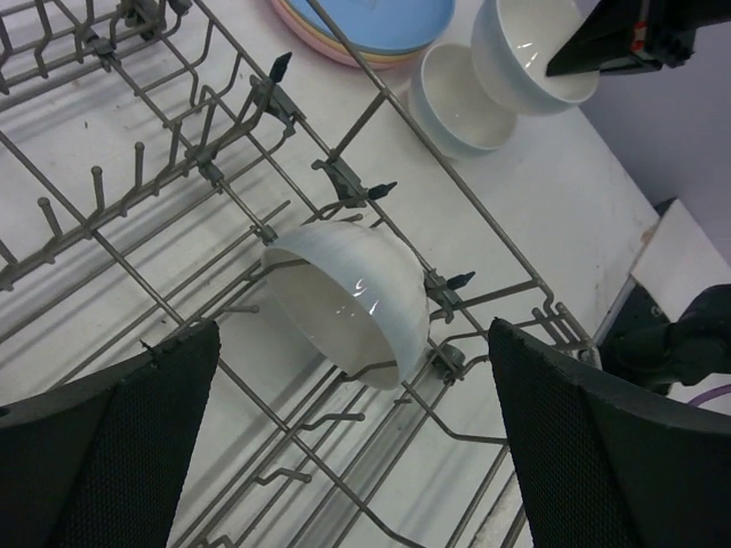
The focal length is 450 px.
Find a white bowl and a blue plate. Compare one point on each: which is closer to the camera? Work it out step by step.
White bowl: at (359, 257), depth ≈ 23.3 cm
Blue plate: at (386, 27), depth ≈ 47.0 cm
Compare the depths: 23.3 < 47.0
Closer: white bowl
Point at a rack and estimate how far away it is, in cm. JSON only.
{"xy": [89, 39], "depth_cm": 31.9}
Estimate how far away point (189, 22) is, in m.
0.386
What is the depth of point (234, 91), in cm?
38.7
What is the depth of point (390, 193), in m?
0.436
